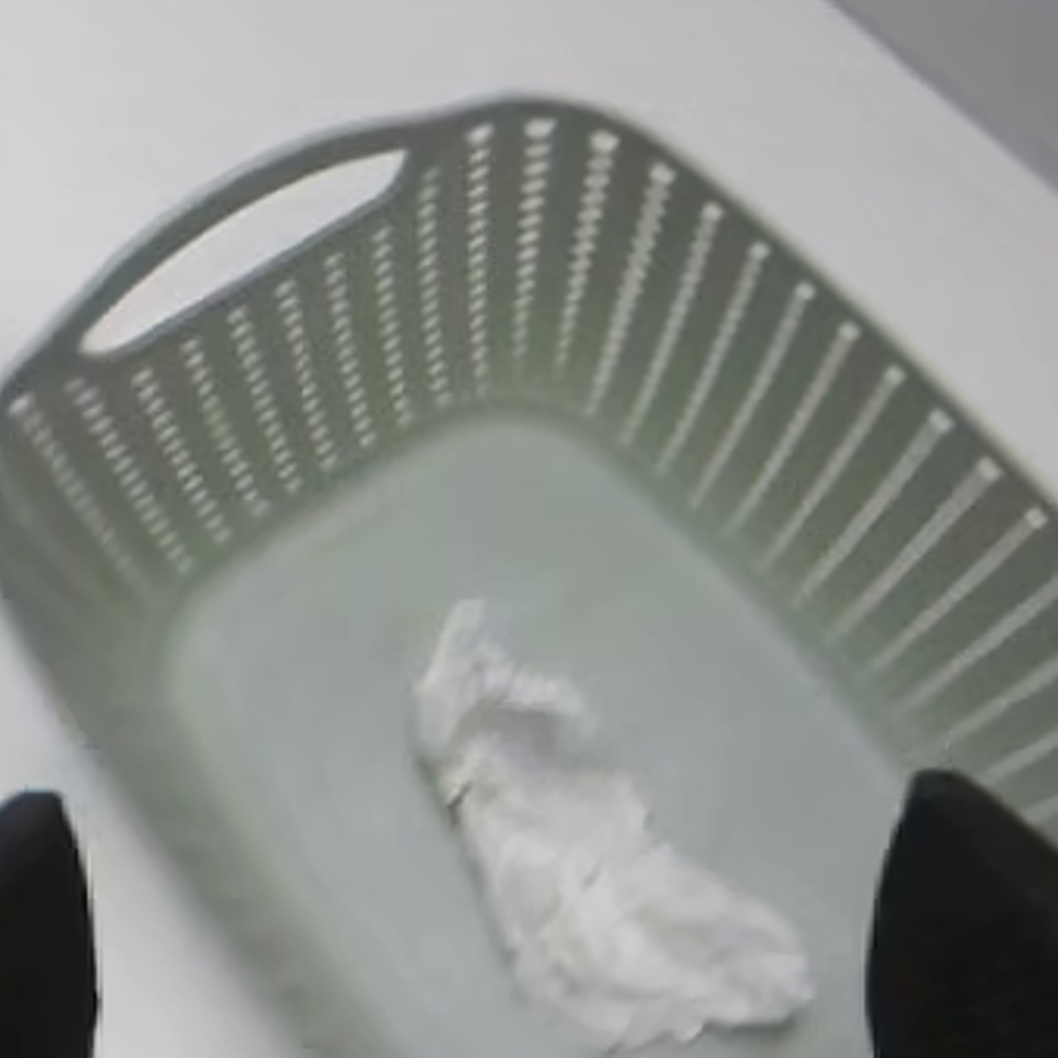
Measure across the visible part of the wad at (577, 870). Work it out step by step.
True size ≈ 8.8 cm
Edge pixels: (415, 693), (723, 1029)
Apparent size = √((723 − 415)² + (1029 − 693)²) = 456 px
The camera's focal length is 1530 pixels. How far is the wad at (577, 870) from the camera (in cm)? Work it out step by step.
Depth = focal length × true size ÷ apparent size = 1530 × 8.8 ÷ 456 = 29.5 cm
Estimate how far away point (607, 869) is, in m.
0.293
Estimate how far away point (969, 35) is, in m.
0.366
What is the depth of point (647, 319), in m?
0.300
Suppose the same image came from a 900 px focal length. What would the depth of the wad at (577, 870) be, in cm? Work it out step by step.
Depth = focal length × true size ÷ apparent size = 900 × 8.8 ÷ 456 = 17.4 cm
